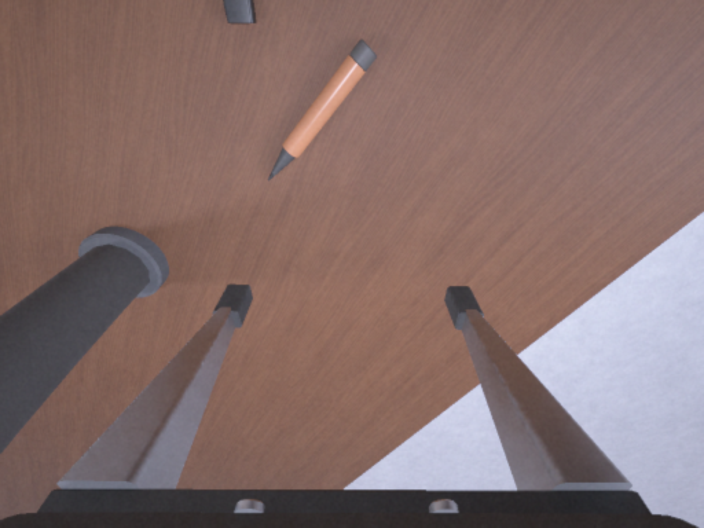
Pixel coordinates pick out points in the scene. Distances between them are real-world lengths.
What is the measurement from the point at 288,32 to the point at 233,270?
0.250m

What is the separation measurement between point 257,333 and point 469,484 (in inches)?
102.07

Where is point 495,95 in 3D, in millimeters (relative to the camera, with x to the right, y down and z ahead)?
(123, -145, 267)

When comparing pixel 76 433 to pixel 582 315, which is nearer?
pixel 76 433

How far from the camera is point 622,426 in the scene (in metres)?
1.807

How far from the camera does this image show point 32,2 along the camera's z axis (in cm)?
23.9

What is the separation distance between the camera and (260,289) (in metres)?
0.393

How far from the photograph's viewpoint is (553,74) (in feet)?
0.844

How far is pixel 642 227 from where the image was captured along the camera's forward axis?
332 millimetres

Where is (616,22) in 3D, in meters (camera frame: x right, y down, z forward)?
(0.202, -0.184, 0.237)

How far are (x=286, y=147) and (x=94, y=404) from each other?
0.597 m

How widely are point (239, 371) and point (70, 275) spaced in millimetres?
268

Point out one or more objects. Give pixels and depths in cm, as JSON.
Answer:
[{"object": "marker", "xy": [325, 103], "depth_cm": 25.7}]

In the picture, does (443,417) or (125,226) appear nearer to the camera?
(125,226)

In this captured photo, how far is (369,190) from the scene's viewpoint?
317 millimetres

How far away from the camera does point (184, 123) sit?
0.285 metres

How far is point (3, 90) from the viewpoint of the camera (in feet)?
0.899
